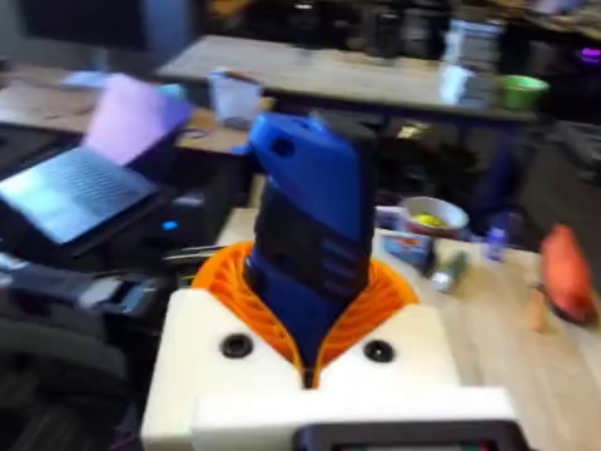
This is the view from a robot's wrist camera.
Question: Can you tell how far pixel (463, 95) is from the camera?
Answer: 212 cm

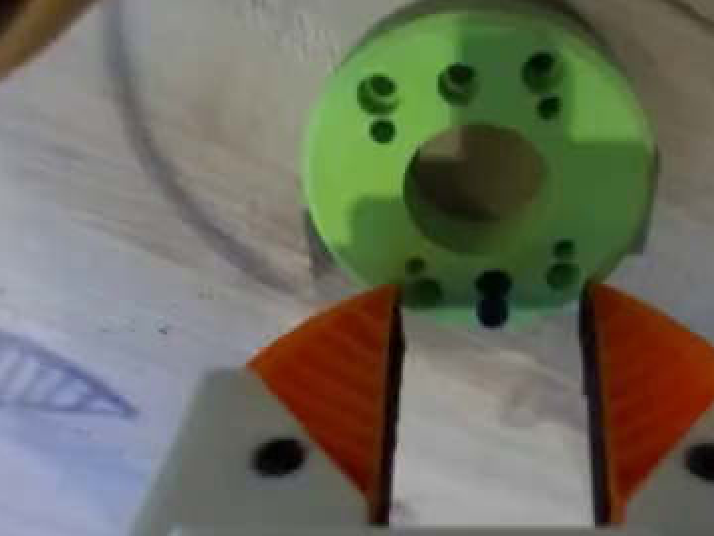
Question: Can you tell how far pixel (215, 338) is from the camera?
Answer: 25 cm

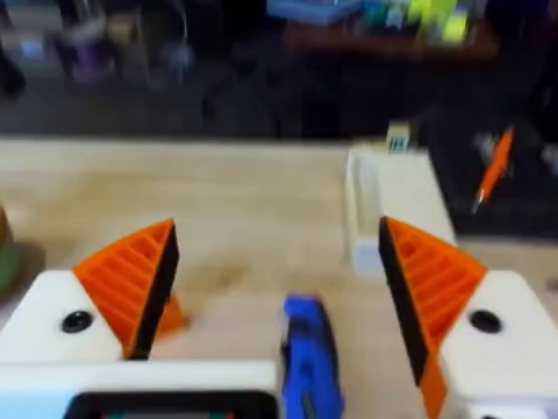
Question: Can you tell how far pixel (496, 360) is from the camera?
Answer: 11 cm

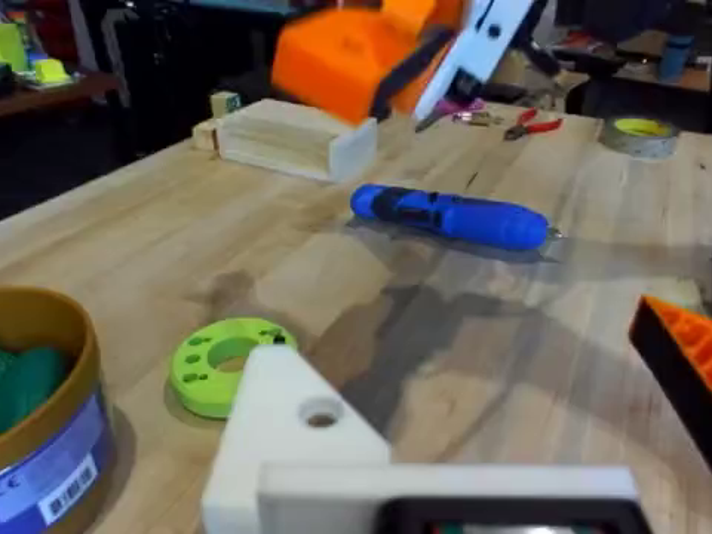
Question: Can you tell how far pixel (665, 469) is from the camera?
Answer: 32 cm

